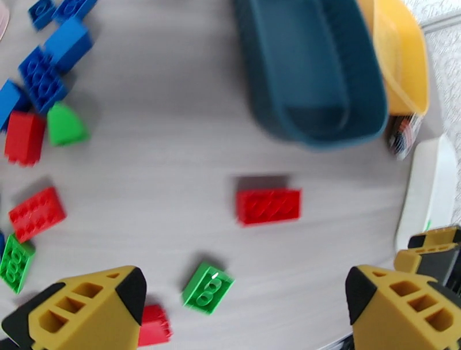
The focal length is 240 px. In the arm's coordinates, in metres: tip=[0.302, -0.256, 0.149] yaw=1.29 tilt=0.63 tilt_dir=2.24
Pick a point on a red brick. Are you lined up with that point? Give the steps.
Red brick: pixel (268, 206)
Where the gripper would land, going straight down: (180, 225)
Error right in the image ≈ 0.082 m
Error up in the image ≈ 0.018 m
Image right, in the arm's axes = (cos(yaw), sin(yaw)) = (cos(1.29), sin(1.29)) = (0.277, 0.961)
Image up, in the arm's axes = (-sin(yaw), cos(yaw)) = (-0.961, 0.277)
Move = error right × image right + error up × image up = 0.082 × (0.277, 0.961) + 0.018 × (-0.961, 0.277) = (0.005, 0.084) m
Goal = tip + move = (0.302, -0.256) + (0.005, 0.084) = (0.307, -0.172) m
Distance to move = √(0.005² + 0.084²) = 0.084 m
Lined up (within 0.02 m)? 0.084 ≥ 0.02, so no
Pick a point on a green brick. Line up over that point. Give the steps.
Green brick: pixel (207, 286)
Where the gripper would land, going straight down: (180, 225)
Error right in the image ≈ 0.020 m
Error up in the image ≈ -0.058 m
Image right, in the arm's axes = (cos(yaw), sin(yaw)) = (cos(1.29), sin(1.29)) = (0.277, 0.961)
Image up, in the arm's axes = (-sin(yaw), cos(yaw)) = (-0.961, 0.277)
Move = error right × image right + error up × image up = 0.020 × (0.277, 0.961) + (-0.058) × (-0.961, 0.277) = (0.061, 0.003) m
Goal = tip + move = (0.302, -0.256) + (0.061, 0.003) = (0.363, -0.253) m
Distance to move = √(0.061² + 0.003²) = 0.061 m
Lined up before the move (within 0.02 m)? 0.061 ≥ 0.02, so no
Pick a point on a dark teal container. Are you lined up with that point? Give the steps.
Dark teal container: pixel (312, 69)
Where the gripper would land, going straight down: (180, 225)
Error right in the image ≈ 0.152 m
Error up in the image ≈ 0.178 m
Image right, in the arm's axes = (cos(yaw), sin(yaw)) = (cos(1.29), sin(1.29)) = (0.277, 0.961)
Image up, in the arm's axes = (-sin(yaw), cos(yaw)) = (-0.961, 0.277)
Move = error right × image right + error up × image up = 0.152 × (0.277, 0.961) + 0.178 × (-0.961, 0.277) = (-0.129, 0.195) m
Goal = tip + move = (0.302, -0.256) + (-0.129, 0.195) = (0.173, -0.061) m
Distance to move = √((-0.129)² + 0.195²) = 0.234 m
Lined up (within 0.02 m)? 0.234 ≥ 0.02, so no
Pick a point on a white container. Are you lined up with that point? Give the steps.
White container: pixel (432, 184)
Where the gripper would land, going straight down: (180, 225)
Error right in the image ≈ 0.380 m
Error up in the image ≈ 0.033 m
Image right, in the arm's axes = (cos(yaw), sin(yaw)) = (cos(1.29), sin(1.29)) = (0.277, 0.961)
Image up, in the arm's axes = (-sin(yaw), cos(yaw)) = (-0.961, 0.277)
Move = error right × image right + error up × image up = 0.380 × (0.277, 0.961) + 0.033 × (-0.961, 0.277) = (0.074, 0.374) m
Goal = tip + move = (0.302, -0.256) + (0.074, 0.374) = (0.376, 0.118) m
Distance to move = √(0.074² + 0.374²) = 0.381 m
Lined up (within 0.02 m)? 0.381 ≥ 0.02, so no
